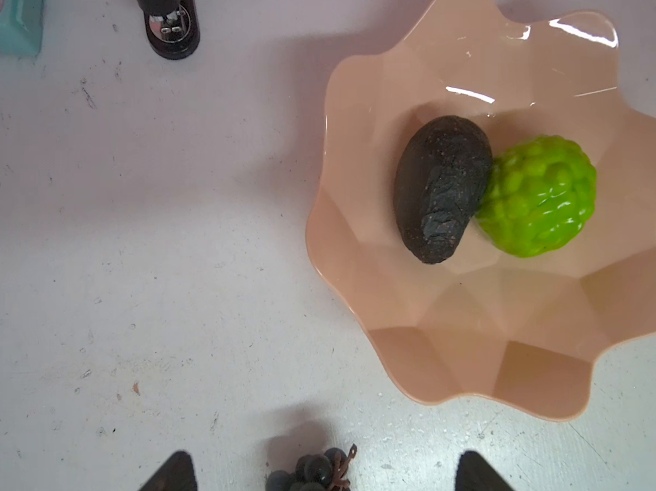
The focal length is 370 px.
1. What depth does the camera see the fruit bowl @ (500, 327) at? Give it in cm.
27
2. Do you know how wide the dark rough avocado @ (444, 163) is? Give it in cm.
6
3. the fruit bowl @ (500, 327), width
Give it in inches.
9
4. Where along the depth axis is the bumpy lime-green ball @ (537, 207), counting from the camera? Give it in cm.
22
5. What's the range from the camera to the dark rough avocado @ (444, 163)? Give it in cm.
23
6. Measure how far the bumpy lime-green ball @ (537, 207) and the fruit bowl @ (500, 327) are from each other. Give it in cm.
9
